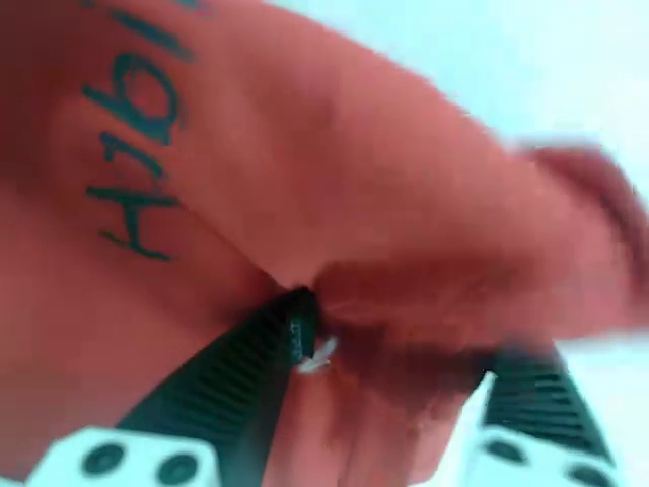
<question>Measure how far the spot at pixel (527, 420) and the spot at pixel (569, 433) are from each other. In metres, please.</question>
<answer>0.007 metres.</answer>
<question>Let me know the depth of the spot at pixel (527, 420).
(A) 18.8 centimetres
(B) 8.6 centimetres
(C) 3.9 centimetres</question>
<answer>(B) 8.6 centimetres</answer>
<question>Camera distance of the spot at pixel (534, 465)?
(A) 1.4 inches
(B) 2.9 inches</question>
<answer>(B) 2.9 inches</answer>
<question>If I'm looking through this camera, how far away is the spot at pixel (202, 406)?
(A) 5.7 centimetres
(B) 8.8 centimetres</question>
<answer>(B) 8.8 centimetres</answer>
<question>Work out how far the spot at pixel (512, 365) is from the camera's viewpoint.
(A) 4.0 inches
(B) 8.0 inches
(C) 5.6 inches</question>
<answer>(A) 4.0 inches</answer>
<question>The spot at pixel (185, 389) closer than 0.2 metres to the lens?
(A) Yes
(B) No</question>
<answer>(A) Yes</answer>
